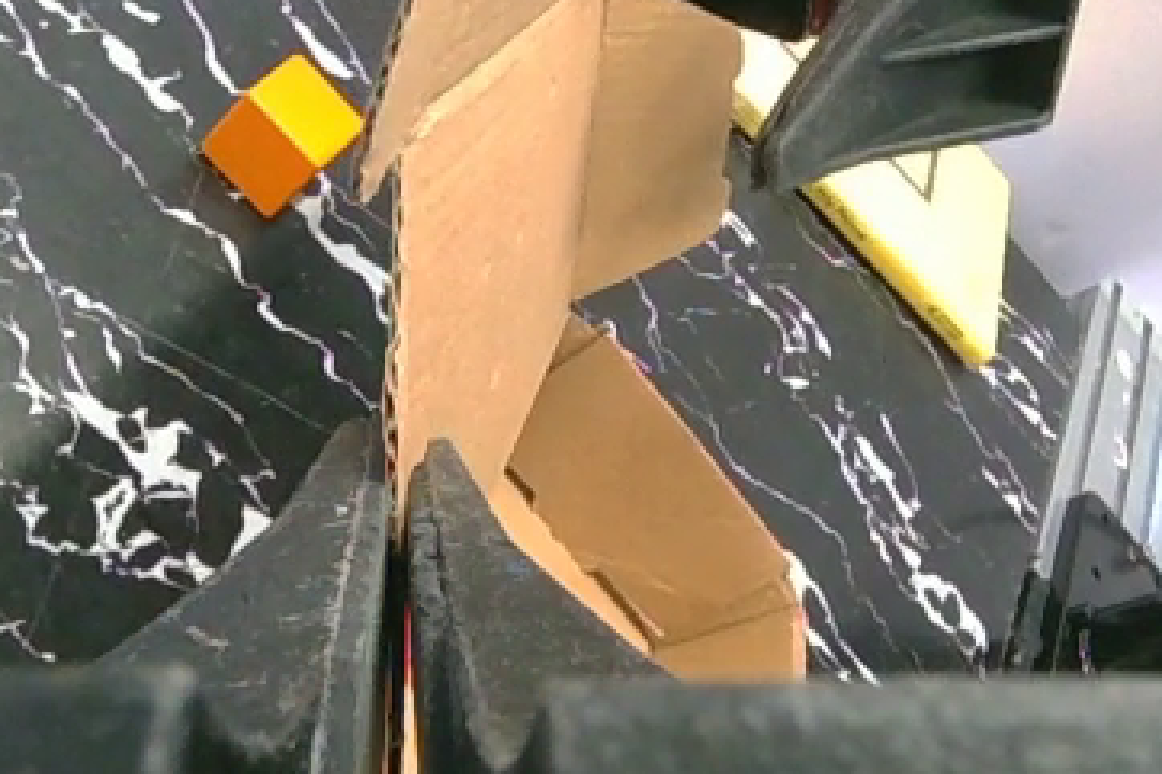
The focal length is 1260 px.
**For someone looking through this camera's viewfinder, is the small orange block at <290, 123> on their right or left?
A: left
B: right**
A: left

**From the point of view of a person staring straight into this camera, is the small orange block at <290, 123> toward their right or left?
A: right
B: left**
A: right

